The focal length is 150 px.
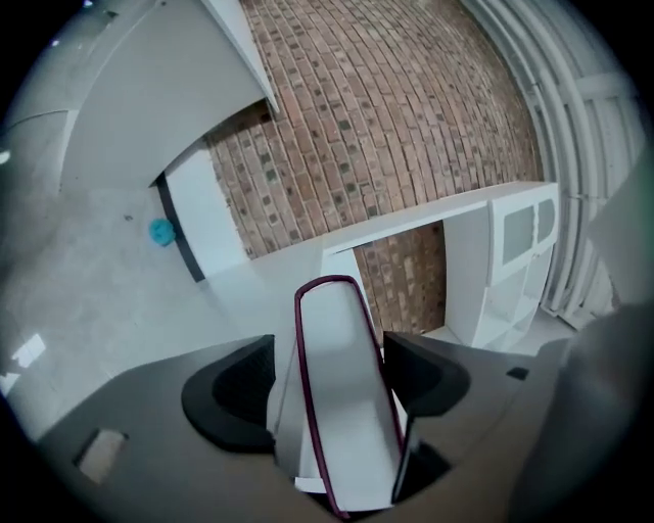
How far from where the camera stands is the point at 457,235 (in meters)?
0.515

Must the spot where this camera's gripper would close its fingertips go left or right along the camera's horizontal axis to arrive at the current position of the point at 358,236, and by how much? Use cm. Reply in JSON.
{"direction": "right", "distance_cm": 6.2}

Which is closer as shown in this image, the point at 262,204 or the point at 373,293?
the point at 262,204

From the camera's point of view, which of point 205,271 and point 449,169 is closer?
point 449,169

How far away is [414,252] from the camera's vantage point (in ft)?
2.271

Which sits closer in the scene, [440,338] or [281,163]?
[281,163]

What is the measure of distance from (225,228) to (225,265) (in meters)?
0.176

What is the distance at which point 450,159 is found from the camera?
1.778 ft

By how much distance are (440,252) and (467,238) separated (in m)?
0.241

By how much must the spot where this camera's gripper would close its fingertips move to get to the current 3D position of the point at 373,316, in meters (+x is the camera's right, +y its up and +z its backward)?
(0.229, -0.257, -0.697)

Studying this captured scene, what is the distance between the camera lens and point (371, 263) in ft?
2.320

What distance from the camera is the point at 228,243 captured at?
2.088ft

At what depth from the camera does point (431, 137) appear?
0.513m

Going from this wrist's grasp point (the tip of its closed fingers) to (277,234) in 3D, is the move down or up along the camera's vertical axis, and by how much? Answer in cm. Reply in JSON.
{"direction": "up", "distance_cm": 16.5}

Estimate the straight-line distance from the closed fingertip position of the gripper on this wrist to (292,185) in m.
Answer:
0.622

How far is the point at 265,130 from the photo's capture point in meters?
0.506

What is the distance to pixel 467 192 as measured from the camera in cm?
54.7

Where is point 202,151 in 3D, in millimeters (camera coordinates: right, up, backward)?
(-583, 496, -502)

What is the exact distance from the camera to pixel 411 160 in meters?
0.555

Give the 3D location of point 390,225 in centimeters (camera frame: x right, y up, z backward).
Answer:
(15.8, 9.0, -38.3)

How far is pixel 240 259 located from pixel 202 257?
204mm

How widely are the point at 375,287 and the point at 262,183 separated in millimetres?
709

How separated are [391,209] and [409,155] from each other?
0.253 meters

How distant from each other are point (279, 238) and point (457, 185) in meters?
0.880

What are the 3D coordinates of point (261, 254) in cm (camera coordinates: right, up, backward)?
(-32.1, 2.3, -68.4)
